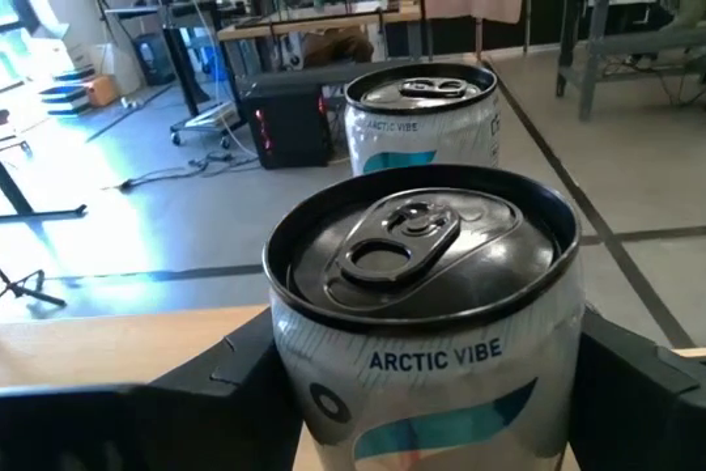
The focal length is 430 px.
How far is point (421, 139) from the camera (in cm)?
13.6
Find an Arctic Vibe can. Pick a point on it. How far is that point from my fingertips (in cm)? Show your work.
Where the fingertips would meet: at (436, 308), depth ~ 10.9 cm
Arctic Vibe can: at (424, 314), depth ~ 6.8 cm
Ahead = object depth - fingertip depth = 6.8 - 10.9 = -4.1 cm
Right of the fingertips ~ -0.6 cm
Down from the fingertips ~ -0.6 cm
Straight-line distance = sqrt(ahead**2 + right**2 + down**2) = sqrt((-4.1)**2 + (-0.6)**2 + (-0.6)**2) = 4.2 cm
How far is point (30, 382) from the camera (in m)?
0.261
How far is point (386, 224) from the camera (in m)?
0.085
